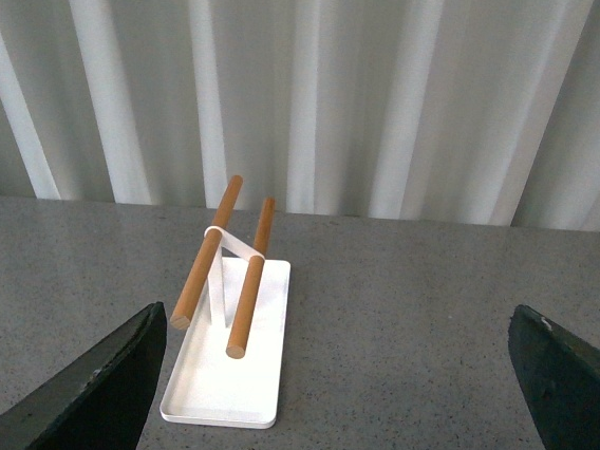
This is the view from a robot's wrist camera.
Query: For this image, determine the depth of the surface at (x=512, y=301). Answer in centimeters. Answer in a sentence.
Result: From where the picture was taken, the surface at (x=512, y=301) is about 55.1cm away.
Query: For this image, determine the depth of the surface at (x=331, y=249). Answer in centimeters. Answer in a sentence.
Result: From where the picture was taken, the surface at (x=331, y=249) is about 63.7cm away.
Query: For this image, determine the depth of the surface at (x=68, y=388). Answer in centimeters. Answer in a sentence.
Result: From where the picture was taken, the surface at (x=68, y=388) is about 6.8cm away.
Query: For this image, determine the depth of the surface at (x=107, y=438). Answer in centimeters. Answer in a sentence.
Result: From where the picture was taken, the surface at (x=107, y=438) is about 7.4cm away.
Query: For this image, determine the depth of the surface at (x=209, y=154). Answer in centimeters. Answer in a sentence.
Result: From where the picture was taken, the surface at (x=209, y=154) is about 66.5cm away.
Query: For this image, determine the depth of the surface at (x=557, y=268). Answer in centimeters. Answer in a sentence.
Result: From where the picture was taken, the surface at (x=557, y=268) is about 62.2cm away.
